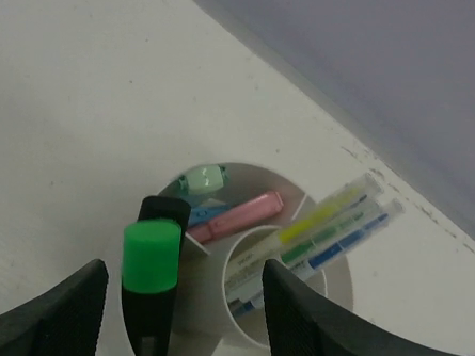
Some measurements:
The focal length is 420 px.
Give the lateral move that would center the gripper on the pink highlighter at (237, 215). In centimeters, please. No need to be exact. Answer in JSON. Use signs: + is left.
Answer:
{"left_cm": -3}
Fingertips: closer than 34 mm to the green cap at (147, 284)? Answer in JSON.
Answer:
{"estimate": false}
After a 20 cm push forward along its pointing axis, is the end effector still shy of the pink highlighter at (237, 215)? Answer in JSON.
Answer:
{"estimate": false}
